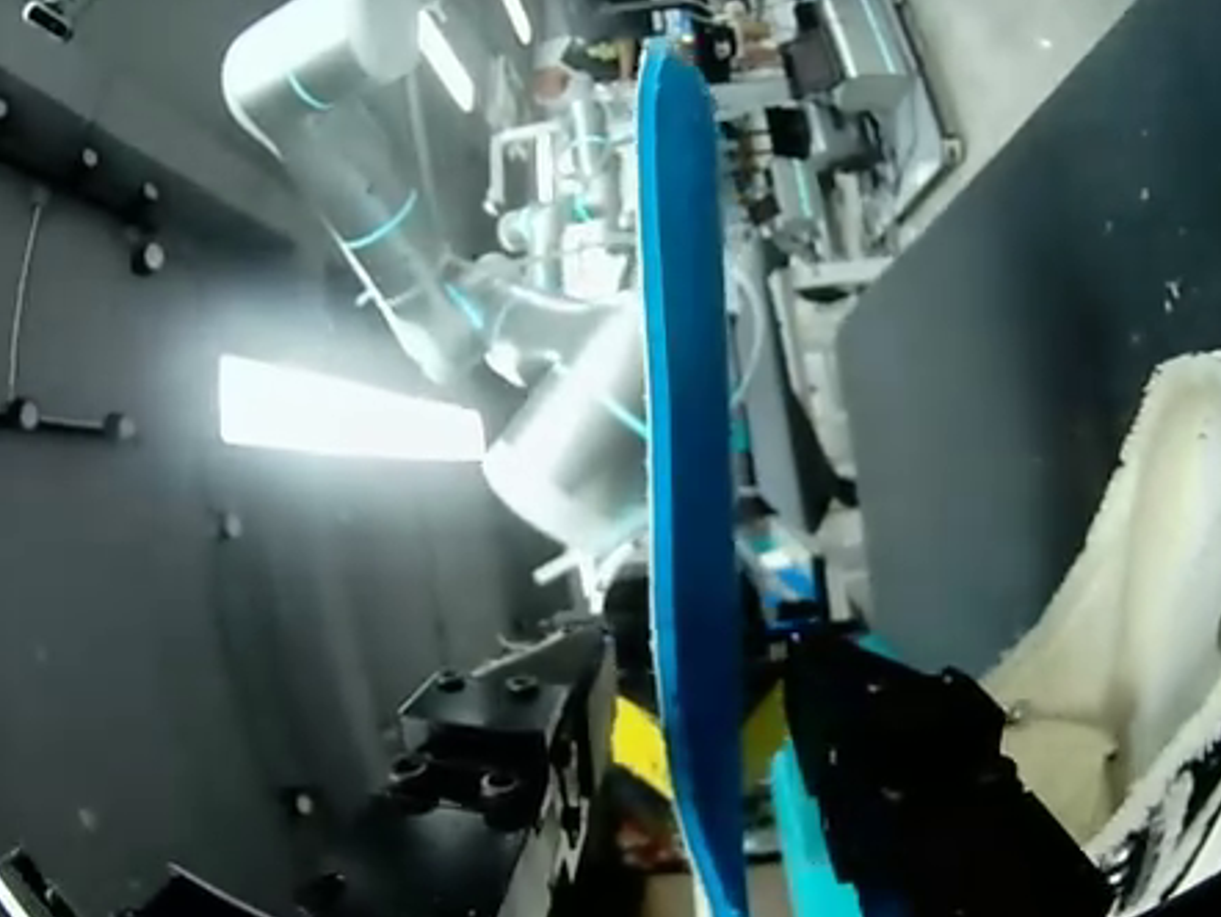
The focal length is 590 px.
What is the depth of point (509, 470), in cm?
37.0
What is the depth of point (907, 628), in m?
0.559
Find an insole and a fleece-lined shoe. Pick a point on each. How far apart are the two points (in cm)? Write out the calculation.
Insole: at (678, 440), depth: about 7.3 cm
Fleece-lined shoe: at (1180, 578), depth: about 13.9 cm
Difference in the image plane: about 16.9 cm
Depth difference = 13.9 - 7.3 = 6.6 cm
Straight-line distance = sqrt(difference in the image plane^2 + depth difference^2) = sqrt(16.9^2 + 6.6^2) = 18.1 cm
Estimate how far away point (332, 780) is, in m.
2.252
